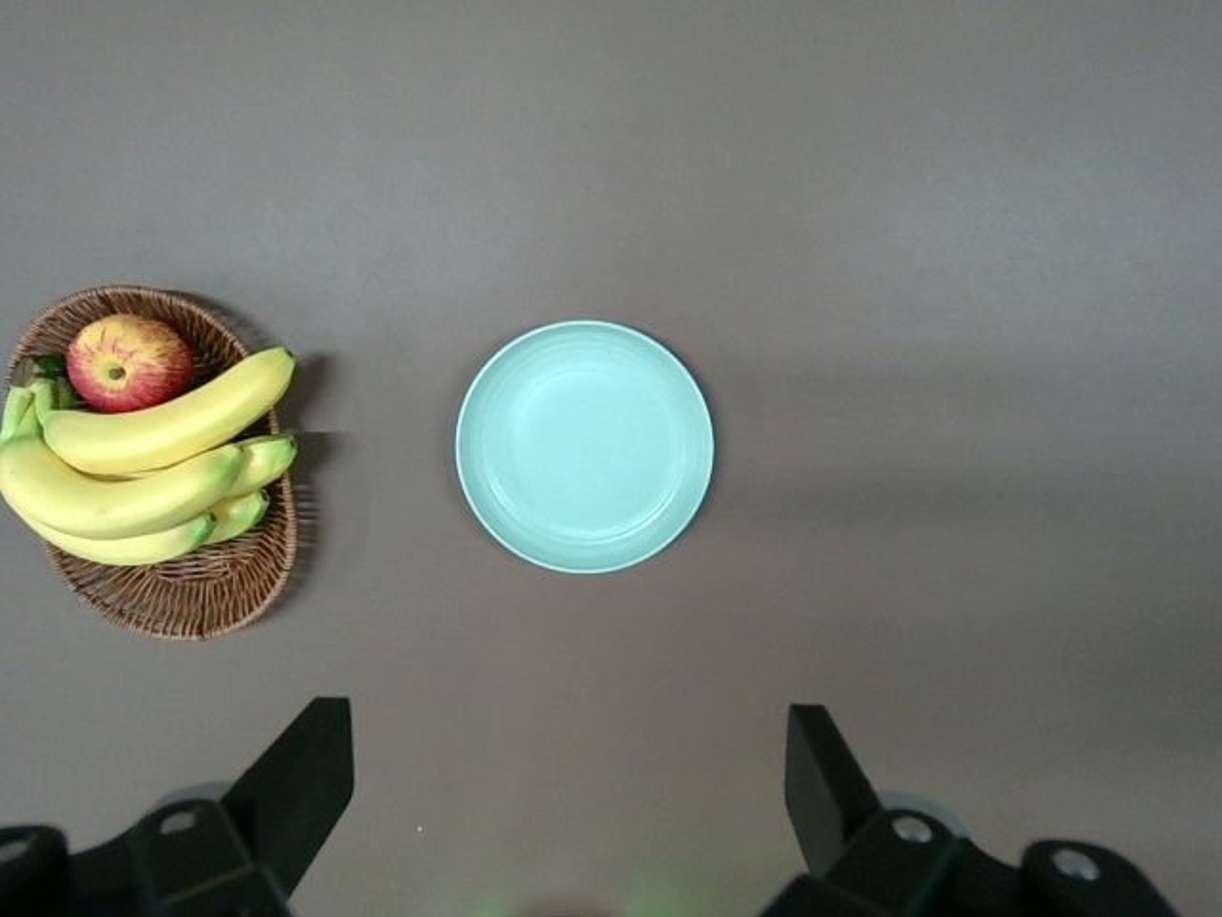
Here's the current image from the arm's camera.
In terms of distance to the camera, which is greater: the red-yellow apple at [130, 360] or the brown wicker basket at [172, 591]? The brown wicker basket.
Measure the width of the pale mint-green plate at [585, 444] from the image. 200 millimeters.
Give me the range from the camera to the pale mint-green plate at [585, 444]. 591 millimeters.
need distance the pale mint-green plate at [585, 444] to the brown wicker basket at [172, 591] 365 millimeters.
